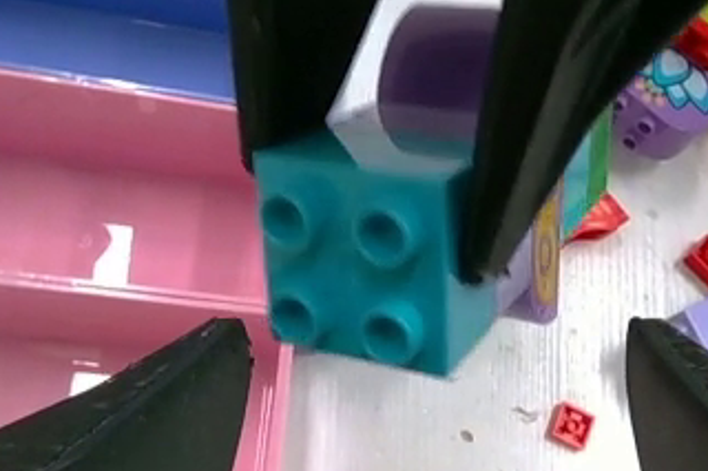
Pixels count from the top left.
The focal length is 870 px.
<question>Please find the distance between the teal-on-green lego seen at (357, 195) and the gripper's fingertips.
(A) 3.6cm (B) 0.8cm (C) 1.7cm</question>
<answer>A</answer>
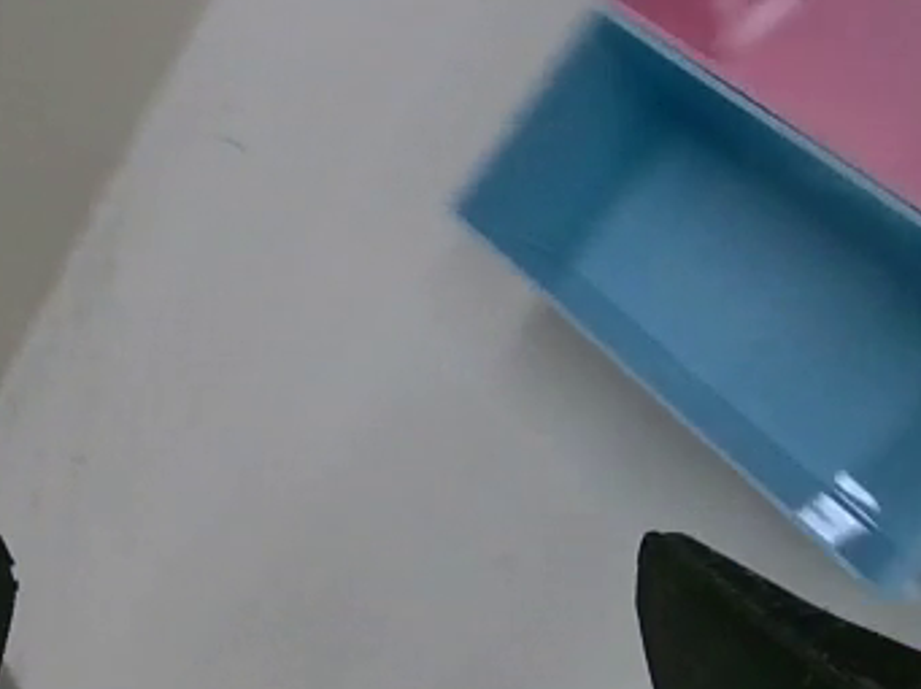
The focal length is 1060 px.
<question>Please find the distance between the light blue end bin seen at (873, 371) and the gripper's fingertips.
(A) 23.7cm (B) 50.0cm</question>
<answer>A</answer>
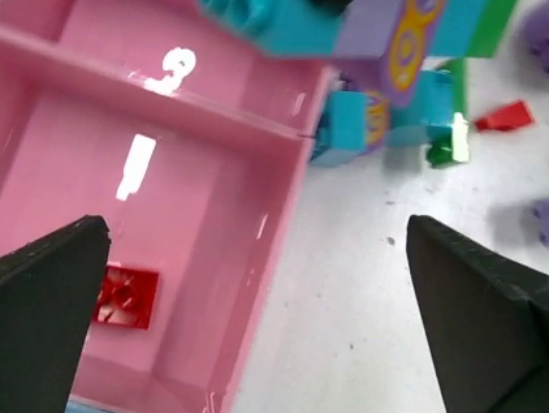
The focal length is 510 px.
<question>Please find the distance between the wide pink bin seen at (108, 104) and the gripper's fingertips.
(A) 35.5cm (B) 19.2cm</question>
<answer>B</answer>
